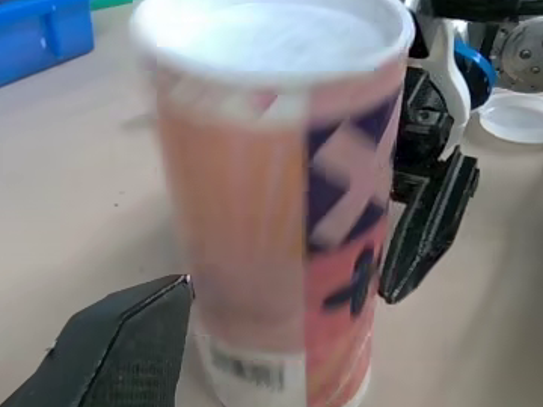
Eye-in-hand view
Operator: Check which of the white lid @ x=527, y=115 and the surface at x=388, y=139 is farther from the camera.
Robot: The white lid @ x=527, y=115
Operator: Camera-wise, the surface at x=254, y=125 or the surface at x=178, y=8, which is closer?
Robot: The surface at x=254, y=125
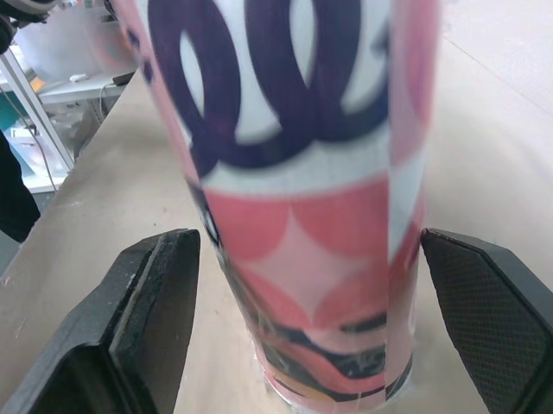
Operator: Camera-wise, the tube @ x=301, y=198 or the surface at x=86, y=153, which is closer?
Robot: The tube @ x=301, y=198
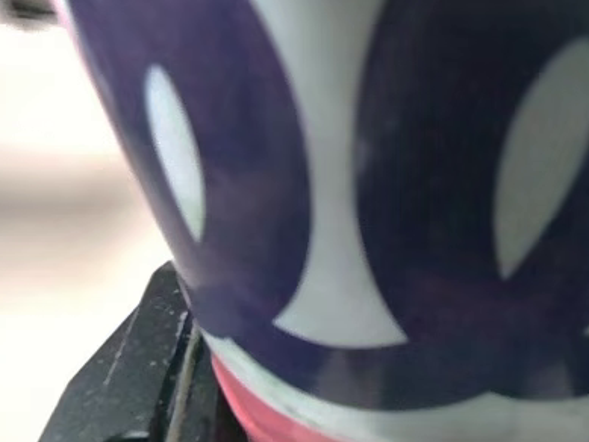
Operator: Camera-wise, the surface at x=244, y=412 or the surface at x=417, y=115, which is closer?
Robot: The surface at x=417, y=115
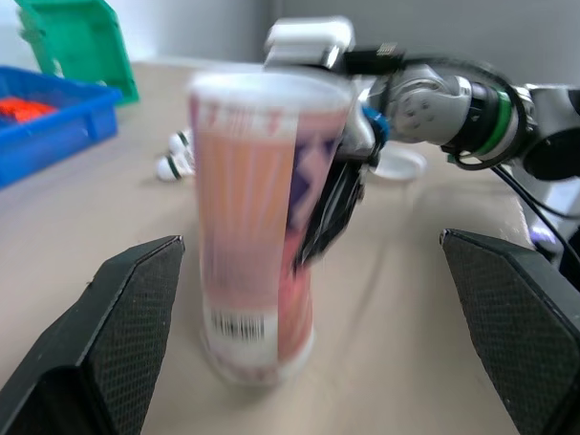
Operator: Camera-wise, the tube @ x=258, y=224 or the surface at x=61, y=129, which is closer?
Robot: The tube @ x=258, y=224
